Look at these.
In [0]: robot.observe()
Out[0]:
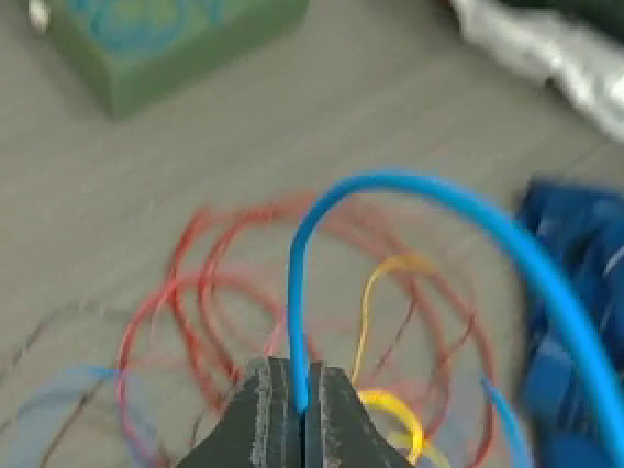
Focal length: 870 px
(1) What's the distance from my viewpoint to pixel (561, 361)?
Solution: 0.586 m
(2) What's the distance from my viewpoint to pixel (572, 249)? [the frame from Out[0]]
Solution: 0.615 m
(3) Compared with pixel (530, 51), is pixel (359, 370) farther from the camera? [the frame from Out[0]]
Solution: No
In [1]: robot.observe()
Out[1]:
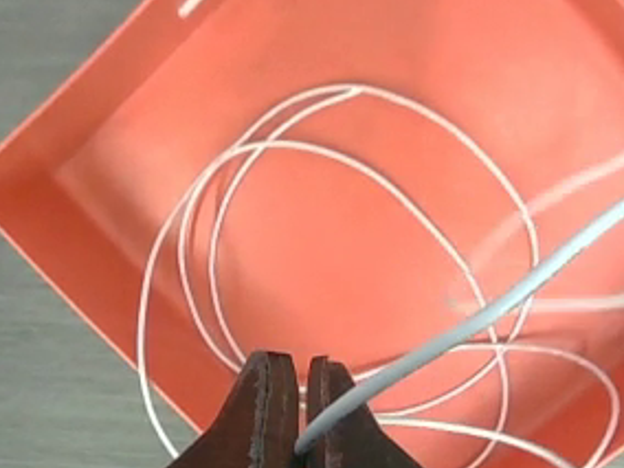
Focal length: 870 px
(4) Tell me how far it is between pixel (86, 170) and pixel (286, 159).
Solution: 0.076 m
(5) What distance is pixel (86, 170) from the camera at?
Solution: 0.324 m
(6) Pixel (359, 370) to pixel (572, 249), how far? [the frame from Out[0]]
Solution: 0.176 m
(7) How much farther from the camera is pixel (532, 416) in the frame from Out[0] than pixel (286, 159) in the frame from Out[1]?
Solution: 0.283 m
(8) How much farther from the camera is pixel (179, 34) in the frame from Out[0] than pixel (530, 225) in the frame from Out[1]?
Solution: 0.396 m
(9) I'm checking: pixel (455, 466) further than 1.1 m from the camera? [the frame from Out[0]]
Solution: No
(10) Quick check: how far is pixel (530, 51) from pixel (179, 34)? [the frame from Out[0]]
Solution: 0.286 m
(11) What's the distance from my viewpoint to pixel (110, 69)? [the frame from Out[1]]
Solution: 0.270 m
